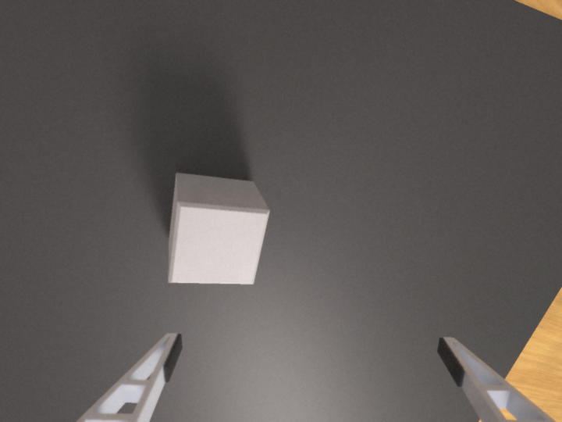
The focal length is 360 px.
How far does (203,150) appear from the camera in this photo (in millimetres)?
162

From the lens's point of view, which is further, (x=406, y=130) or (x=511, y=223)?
(x=511, y=223)

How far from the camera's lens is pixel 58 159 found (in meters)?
0.147

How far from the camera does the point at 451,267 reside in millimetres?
238

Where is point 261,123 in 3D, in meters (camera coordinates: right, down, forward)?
(-0.009, -0.040, 0.164)

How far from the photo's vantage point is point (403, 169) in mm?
195

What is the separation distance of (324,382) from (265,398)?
0.139ft

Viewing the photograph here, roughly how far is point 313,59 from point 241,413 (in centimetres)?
22.4

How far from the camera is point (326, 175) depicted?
18.4 cm

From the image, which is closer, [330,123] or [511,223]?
[330,123]

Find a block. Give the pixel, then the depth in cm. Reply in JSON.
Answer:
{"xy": [215, 230], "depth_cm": 14.0}

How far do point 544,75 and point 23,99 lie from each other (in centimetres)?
24.9

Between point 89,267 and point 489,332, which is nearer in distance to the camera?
point 89,267

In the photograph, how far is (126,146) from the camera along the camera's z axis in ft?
0.500

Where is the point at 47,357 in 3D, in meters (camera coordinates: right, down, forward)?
(-0.120, 0.075, 0.185)

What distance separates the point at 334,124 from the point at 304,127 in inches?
0.61

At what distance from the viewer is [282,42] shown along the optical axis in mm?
152

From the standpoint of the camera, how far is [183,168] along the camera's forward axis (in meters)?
0.163
